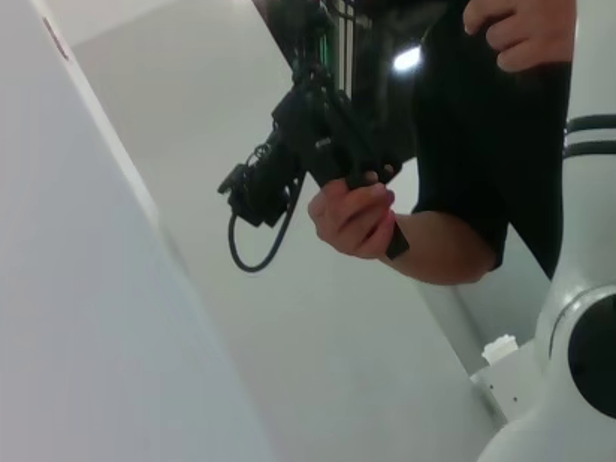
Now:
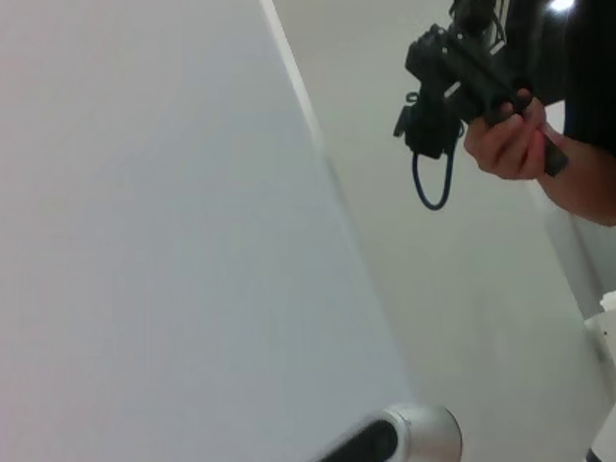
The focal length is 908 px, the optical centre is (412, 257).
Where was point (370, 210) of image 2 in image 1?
[239, 296]
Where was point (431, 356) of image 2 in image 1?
[322, 436]
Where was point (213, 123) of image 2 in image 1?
[57, 249]
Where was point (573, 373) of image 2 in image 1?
[465, 430]
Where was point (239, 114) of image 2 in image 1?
[85, 236]
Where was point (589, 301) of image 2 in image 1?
[473, 355]
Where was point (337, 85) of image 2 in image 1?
[189, 175]
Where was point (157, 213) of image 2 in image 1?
[6, 352]
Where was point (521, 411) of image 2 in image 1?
out of view
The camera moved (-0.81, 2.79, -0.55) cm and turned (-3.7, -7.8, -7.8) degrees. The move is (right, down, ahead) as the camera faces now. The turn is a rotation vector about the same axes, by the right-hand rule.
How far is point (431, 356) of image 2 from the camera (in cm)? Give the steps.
Match in image 1: (322, 436)
Lens distortion: small
Without the rotation = (322, 436) rotated by (3.7, 7.8, 7.8) degrees = (427, 370)
Disparity in y = 370 − 356 = 14 px
Pixels from centre = 370 − 257 = 113 px
Depth = (focal length × move down − pixels from centre × move ahead) ÷ disparity = (908 × 2.79 − 113 × (-0.55)) ÷ 14 = (2533.32 − (-62.15)) ÷ 14 = 2595.47 ÷ 14 = 185.4 cm
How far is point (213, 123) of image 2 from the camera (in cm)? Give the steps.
Match in image 1: (57, 249)
Lens distortion: small
Without the rotation = (57, 249) rotated by (3.7, 7.8, 7.8) degrees = (200, 154)
Disparity in y = 154 − 123 = 31 px
Pixels from centre = 154 − 257 = -103 px
Depth = (focal length × move down − pixels from centre × move ahead) ÷ disparity = (908 × 2.79 − (-103) × (-0.55)) ÷ 31 = (2533.32 − 56.65) ÷ 31 = 2476.67 ÷ 31 = 79.9 cm
